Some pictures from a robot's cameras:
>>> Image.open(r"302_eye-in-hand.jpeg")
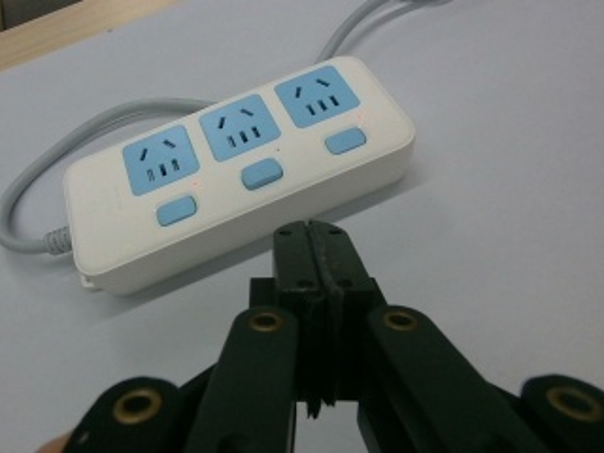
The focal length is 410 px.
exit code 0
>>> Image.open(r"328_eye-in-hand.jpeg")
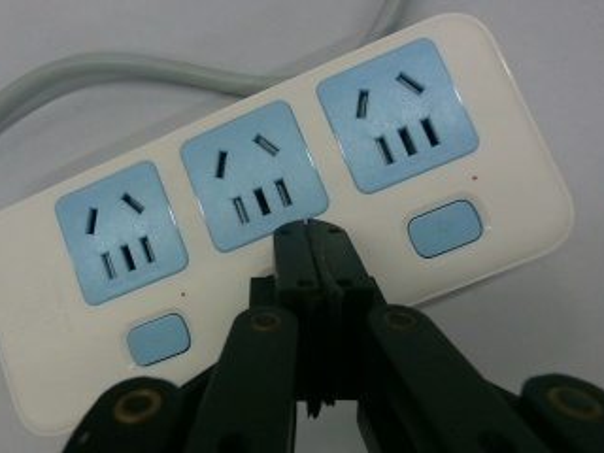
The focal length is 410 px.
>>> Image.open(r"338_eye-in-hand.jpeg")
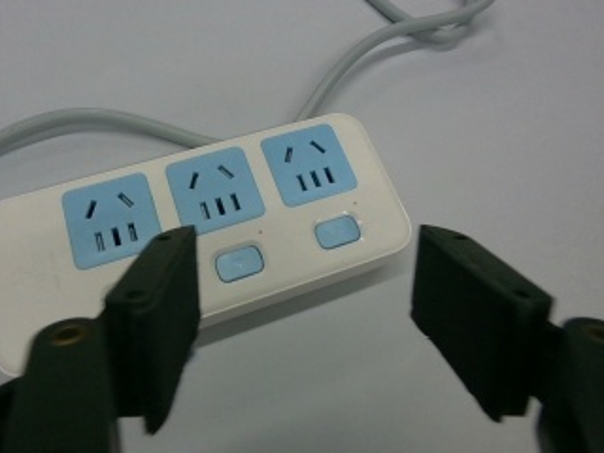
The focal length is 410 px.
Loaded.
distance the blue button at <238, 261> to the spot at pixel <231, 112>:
9.7 cm
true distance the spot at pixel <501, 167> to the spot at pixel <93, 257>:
21.1 cm
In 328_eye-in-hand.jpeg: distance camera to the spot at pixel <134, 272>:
11.4 cm
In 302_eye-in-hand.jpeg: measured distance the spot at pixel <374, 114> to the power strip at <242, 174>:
7.0 cm
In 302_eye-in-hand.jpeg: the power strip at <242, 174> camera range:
18.6 cm
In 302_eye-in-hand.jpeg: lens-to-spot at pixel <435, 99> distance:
24.1 cm
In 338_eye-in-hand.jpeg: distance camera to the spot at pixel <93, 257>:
15.0 cm
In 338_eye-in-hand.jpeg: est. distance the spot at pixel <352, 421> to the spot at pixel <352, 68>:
18.7 cm
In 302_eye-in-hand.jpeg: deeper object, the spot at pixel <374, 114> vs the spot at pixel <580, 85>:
the spot at pixel <580, 85>
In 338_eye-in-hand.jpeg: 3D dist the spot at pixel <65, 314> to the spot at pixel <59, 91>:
12.9 cm
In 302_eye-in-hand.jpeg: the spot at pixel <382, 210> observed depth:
20.8 cm
